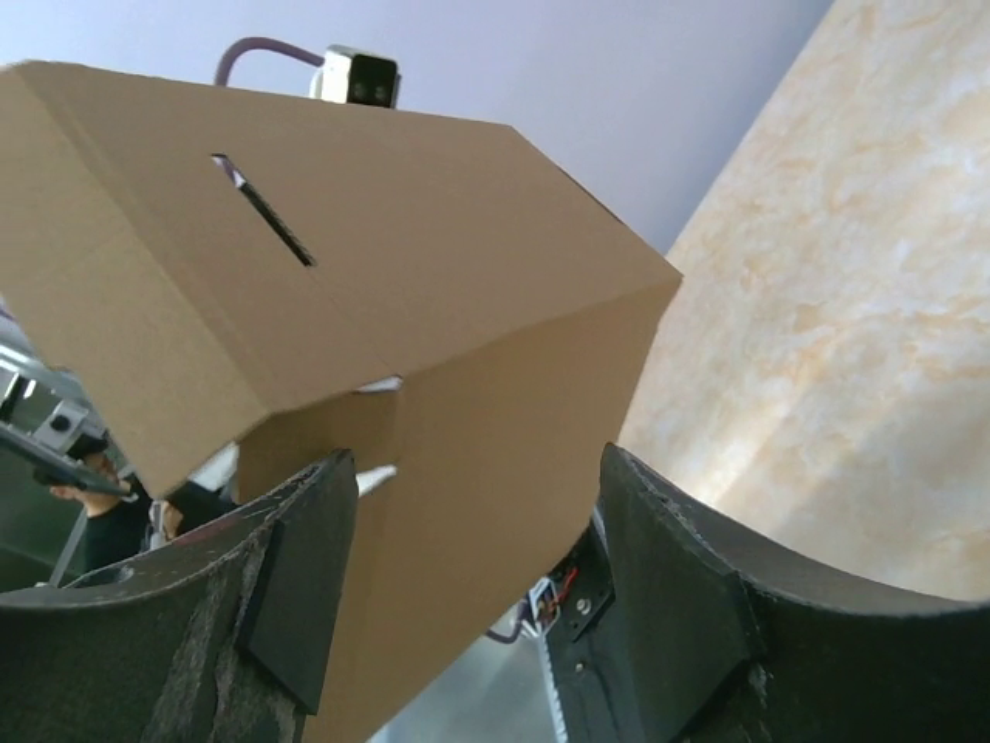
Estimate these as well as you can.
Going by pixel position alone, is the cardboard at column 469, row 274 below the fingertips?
no

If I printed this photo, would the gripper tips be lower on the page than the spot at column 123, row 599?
no

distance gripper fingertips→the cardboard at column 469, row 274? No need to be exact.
0.07 m

